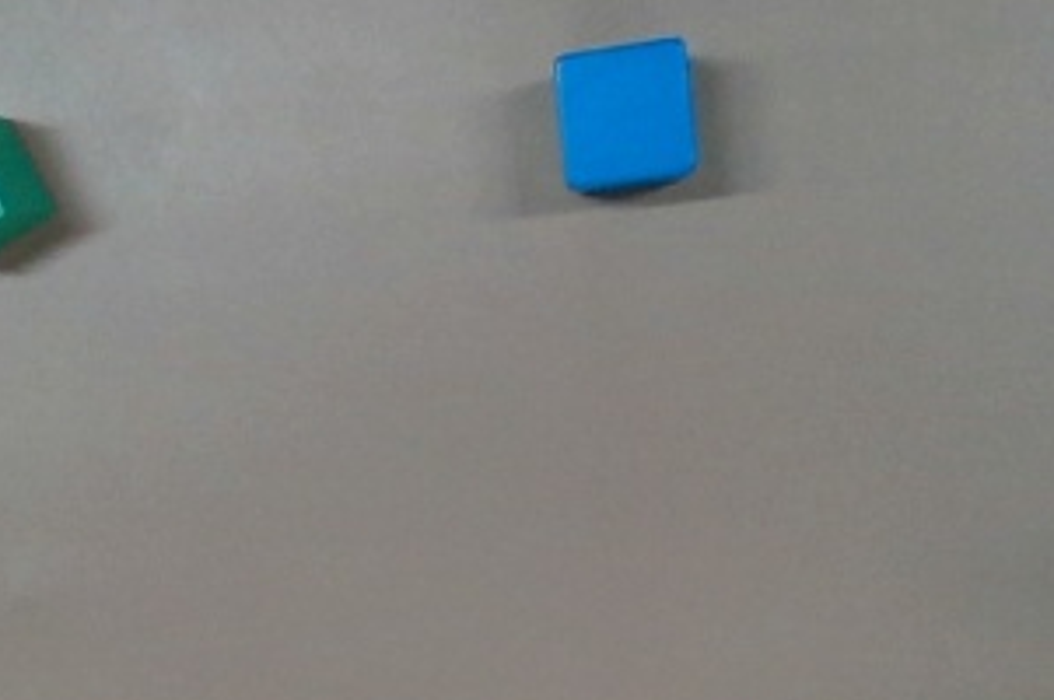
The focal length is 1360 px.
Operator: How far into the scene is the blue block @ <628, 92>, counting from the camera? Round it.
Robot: 50 cm, roughly.
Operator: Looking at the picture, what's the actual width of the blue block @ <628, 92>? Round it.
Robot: 5 cm wide.
